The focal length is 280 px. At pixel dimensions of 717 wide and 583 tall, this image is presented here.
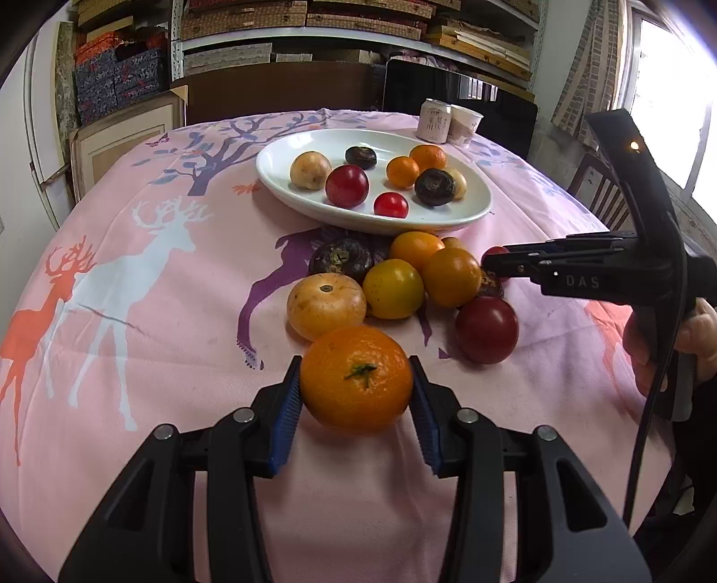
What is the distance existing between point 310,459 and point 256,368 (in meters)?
0.06

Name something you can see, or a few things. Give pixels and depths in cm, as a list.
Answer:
- round orange tangerine [356, 379]: 8.9 cm

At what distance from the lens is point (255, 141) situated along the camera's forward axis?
390 mm

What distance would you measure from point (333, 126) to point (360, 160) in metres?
0.24

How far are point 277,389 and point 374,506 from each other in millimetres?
71

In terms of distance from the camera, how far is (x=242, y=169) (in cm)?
30.3

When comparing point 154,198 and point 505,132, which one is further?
point 505,132

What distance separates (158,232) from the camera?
0.664 ft

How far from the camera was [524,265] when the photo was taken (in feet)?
0.53

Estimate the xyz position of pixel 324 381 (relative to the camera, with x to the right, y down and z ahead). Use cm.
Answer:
(-1.1, 3.0, 9.1)

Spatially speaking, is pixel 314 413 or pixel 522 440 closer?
pixel 522 440

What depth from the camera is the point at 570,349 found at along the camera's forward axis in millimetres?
166

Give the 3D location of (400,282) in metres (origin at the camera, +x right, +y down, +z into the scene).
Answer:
(0.026, -0.007, 0.154)

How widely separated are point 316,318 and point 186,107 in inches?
48.65

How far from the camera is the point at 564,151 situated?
108.9cm

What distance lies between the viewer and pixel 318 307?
0.457 ft

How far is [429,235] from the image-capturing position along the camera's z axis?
18.8 cm

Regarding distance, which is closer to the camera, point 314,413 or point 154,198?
point 314,413
